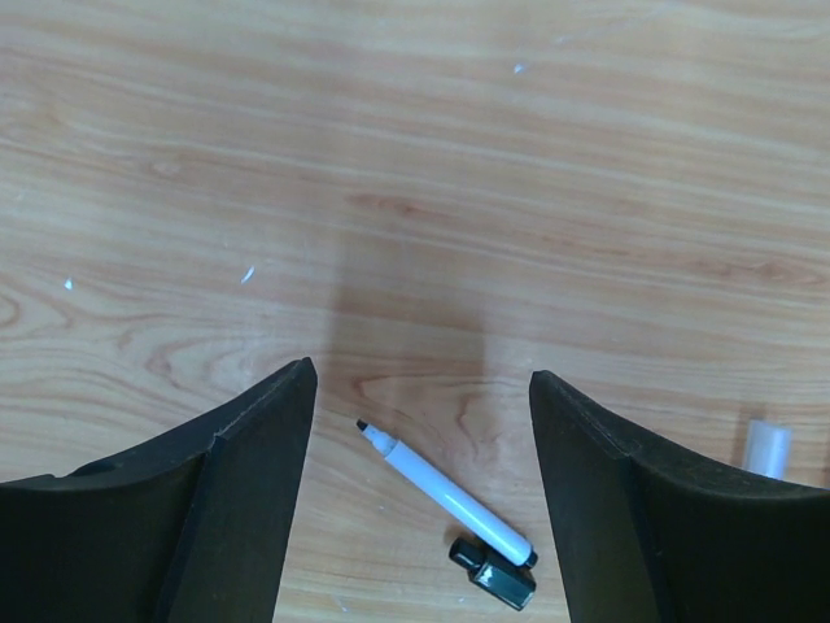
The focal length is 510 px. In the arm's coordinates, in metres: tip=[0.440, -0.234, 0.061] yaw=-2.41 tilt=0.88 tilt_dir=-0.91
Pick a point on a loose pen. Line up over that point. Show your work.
Loose pen: at (448, 487)
Going straight down, the gripper lands at: (412, 365)
Error right in the image ≈ 0.014 m
Error up in the image ≈ -0.046 m
Image right, in the arm's axes = (cos(yaw), sin(yaw)) = (cos(-2.41), sin(-2.41)) = (-0.744, -0.668)
Image up, in the arm's axes = (-sin(yaw), cos(yaw)) = (0.668, -0.744)
Move = error right × image right + error up × image up = 0.014 × (-0.744, -0.668) + (-0.046) × (0.668, -0.744) = (-0.041, 0.025) m
Target = tip + move = (0.440, -0.234) + (-0.041, 0.025) = (0.399, -0.209) m
Length of the move = √((-0.041)² + 0.025²) = 0.048 m
Lined up already (within 0.02 m)? 0.048 ≥ 0.02, so no
